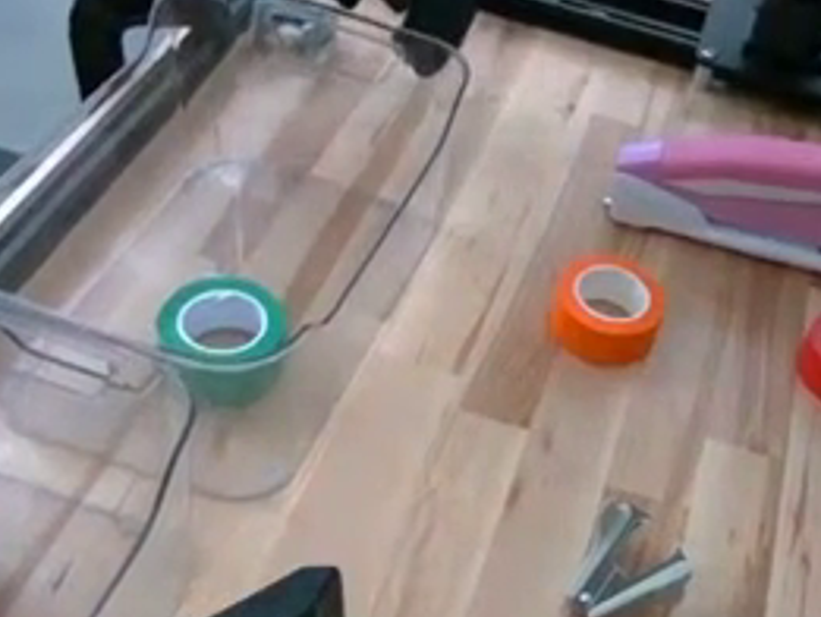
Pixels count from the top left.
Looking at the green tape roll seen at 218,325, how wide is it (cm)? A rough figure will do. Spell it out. Six centimetres.
